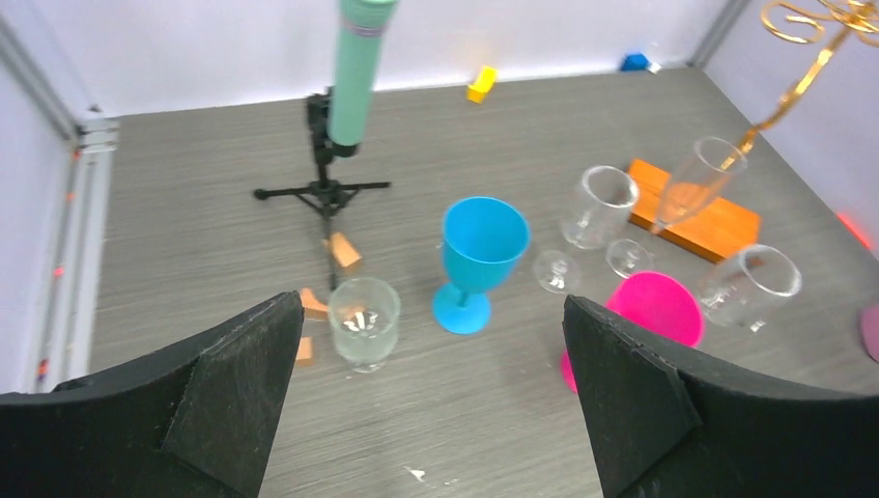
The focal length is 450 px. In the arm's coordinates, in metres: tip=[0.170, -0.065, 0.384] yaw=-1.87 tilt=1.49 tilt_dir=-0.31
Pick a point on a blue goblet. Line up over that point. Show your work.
Blue goblet: at (486, 233)
Spot straight below the gripper: (393, 479)
Error right in the picture ≈ 0.085 m
Error up in the picture ≈ 0.227 m
Picture right, in the arm's axes = (cos(yaw), sin(yaw)) = (cos(-1.87), sin(-1.87)) = (-0.295, -0.956)
Picture up, in the arm's axes = (-sin(yaw), cos(yaw)) = (0.956, -0.295)
Move = error right × picture right + error up × picture up = 0.085 × (-0.295, -0.956) + 0.227 × (0.956, -0.295) = (0.192, -0.148) m
Target = tip + move = (0.170, -0.065) + (0.192, -0.148) = (0.362, -0.213) m
Length of the move = √(0.192² + (-0.148)²) = 0.242 m
Lined up before the move (within 0.02 m)? 0.242 ≥ 0.02, so no
